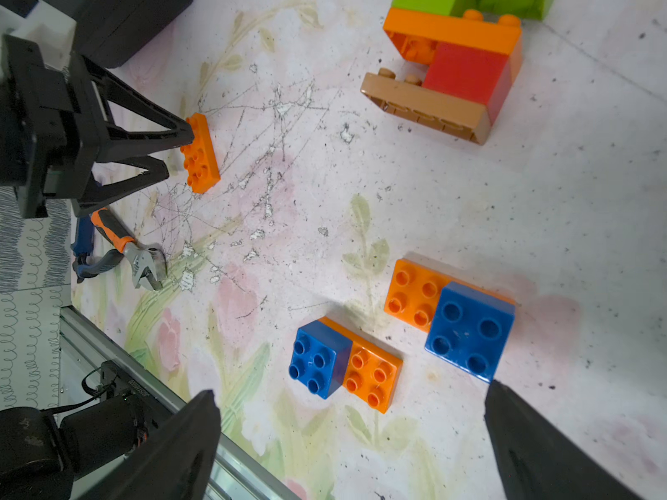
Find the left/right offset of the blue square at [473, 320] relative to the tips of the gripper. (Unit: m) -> 0.055 m to the right
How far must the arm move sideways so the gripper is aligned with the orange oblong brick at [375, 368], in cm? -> 1.4 cm to the right
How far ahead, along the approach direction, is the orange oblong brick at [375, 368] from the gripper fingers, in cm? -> 6.2 cm
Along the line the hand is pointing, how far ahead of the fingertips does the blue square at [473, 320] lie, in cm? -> 3.8 cm
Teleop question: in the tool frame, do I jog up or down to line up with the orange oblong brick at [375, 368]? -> down
